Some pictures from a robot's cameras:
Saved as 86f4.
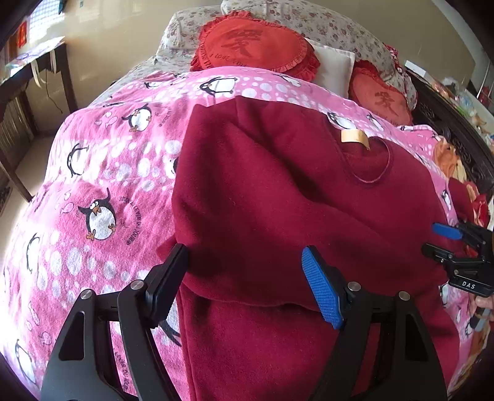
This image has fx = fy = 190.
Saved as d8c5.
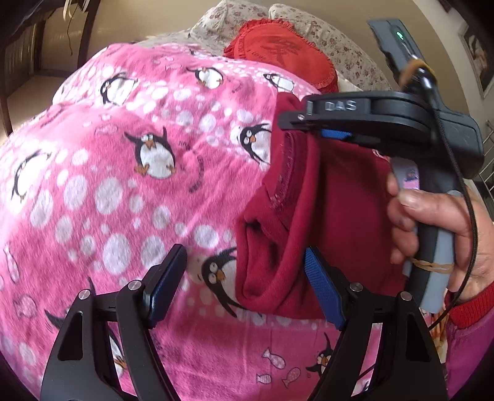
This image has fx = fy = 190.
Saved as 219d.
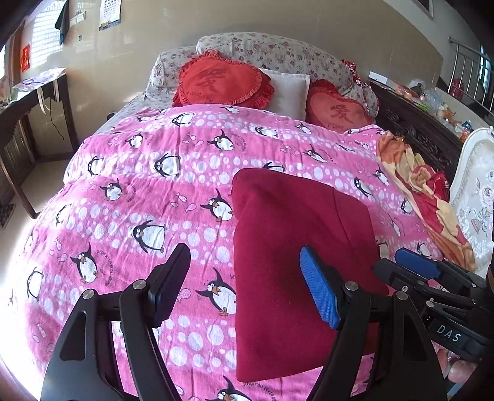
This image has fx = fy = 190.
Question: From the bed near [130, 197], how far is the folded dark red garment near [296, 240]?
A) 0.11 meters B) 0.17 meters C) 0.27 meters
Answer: C) 0.27 meters

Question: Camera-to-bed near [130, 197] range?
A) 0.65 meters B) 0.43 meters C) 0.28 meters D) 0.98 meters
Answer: C) 0.28 meters

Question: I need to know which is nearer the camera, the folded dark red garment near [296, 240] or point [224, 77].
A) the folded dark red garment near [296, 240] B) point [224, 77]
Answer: A) the folded dark red garment near [296, 240]

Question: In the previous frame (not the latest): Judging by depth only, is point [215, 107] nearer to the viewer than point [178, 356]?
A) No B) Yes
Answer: A) No

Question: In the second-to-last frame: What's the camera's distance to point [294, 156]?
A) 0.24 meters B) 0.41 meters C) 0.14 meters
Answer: C) 0.14 meters

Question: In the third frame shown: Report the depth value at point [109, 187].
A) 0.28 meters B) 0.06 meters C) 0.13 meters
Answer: A) 0.28 meters

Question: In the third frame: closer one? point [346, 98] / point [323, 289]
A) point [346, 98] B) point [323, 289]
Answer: B) point [323, 289]

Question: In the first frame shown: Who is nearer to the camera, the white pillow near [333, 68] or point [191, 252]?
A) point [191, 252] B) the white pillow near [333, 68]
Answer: A) point [191, 252]

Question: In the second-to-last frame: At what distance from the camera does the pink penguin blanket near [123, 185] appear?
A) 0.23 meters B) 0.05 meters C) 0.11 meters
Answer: C) 0.11 meters

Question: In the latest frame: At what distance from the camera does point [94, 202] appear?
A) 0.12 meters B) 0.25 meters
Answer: B) 0.25 meters

